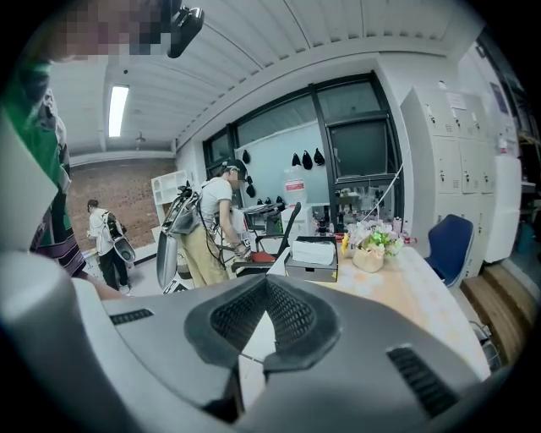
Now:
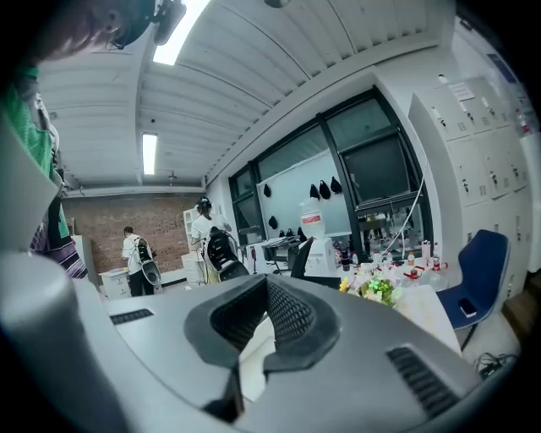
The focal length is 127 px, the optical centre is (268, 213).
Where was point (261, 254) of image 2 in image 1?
[241, 221]
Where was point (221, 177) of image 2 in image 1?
[194, 140]
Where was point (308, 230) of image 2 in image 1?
[291, 197]
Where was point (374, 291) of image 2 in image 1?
[376, 243]
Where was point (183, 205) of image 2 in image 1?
[150, 173]
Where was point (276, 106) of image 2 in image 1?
[268, 68]
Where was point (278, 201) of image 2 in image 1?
[257, 169]
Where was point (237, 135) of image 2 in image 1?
[218, 94]
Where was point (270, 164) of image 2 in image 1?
[250, 129]
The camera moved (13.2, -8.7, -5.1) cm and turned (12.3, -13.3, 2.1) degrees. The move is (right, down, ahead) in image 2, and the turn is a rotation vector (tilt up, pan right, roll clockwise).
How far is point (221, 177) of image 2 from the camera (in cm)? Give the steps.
In image 1: (194, 140)
Lens distortion: too large to triangulate
Depth by eye: about 325.1 cm
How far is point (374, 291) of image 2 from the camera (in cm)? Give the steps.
In image 1: (376, 243)
Lens distortion: too large to triangulate
Depth by eye: about 29.6 cm
